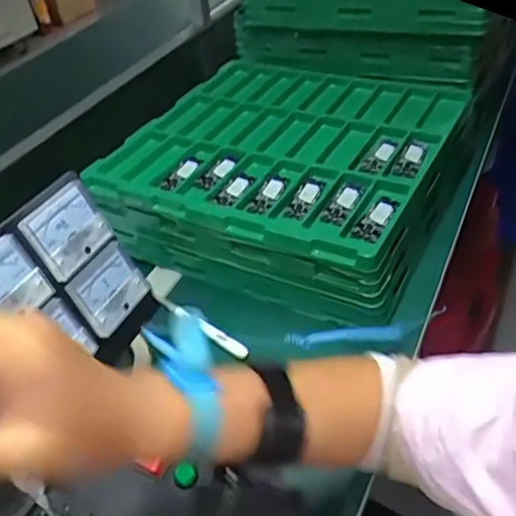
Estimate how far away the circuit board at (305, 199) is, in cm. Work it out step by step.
Opposite edges: (316, 181), (292, 218)
Real span ≈ 5.0 cm
Span in pixels = √((316 − 292)² + (218 − 181)²) = 44 px
Focal length ≈ 540 px
Depth = focal length × real span ÷ span in pixels = 540 × 5.0 ÷ 44 = 61.4 cm
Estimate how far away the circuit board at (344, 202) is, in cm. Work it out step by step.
Opposite edges: (353, 185), (328, 223)
Real span ≈ 5.0 cm
Span in pixels = √((353 − 328)² + (223 − 185)²) = 45 px
Depth = focal length × real span ÷ span in pixels = 540 × 5.0 ÷ 45 = 60.0 cm
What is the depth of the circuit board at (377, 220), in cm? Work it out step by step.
Opposite edges: (388, 199), (361, 239)
Real span ≈ 5.1 cm
Span in pixels = √((388 − 361)² + (239 − 199)²) = 48 px
Depth = focal length × real span ÷ span in pixels = 540 × 5.1 ÷ 48 = 57.4 cm
